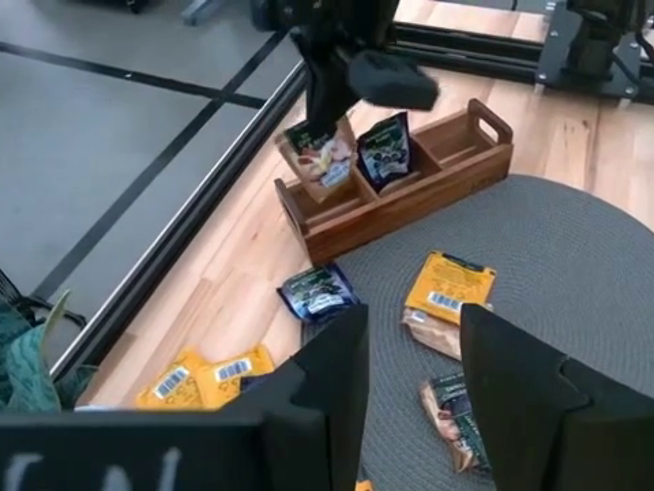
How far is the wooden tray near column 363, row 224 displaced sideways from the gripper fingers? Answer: 1.0 in left.
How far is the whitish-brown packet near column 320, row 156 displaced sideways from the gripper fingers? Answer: 2.4 in left.
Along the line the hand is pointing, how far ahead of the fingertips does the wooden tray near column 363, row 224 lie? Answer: 12.7 in.
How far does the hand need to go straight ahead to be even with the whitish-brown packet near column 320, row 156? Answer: 11.6 in.
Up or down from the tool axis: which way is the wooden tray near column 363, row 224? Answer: Down.
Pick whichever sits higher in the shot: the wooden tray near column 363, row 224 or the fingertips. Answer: The wooden tray near column 363, row 224.
